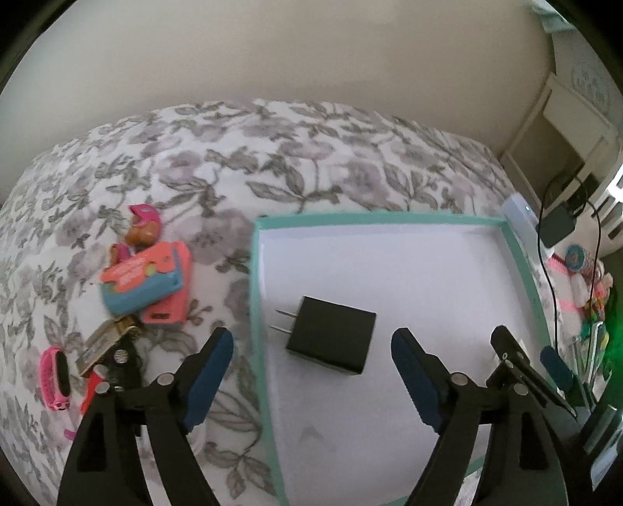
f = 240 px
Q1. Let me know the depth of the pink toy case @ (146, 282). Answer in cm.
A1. Approximately 13.7 cm.

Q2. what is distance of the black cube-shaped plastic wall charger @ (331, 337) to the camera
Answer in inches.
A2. Approximately 5.7 in.

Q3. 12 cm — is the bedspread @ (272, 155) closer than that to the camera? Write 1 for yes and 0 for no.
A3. 0

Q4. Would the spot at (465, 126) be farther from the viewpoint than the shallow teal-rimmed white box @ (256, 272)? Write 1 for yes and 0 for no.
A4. 1

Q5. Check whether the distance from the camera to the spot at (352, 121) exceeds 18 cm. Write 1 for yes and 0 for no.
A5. 1

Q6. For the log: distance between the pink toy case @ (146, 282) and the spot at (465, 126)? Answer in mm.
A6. Approximately 601 mm.

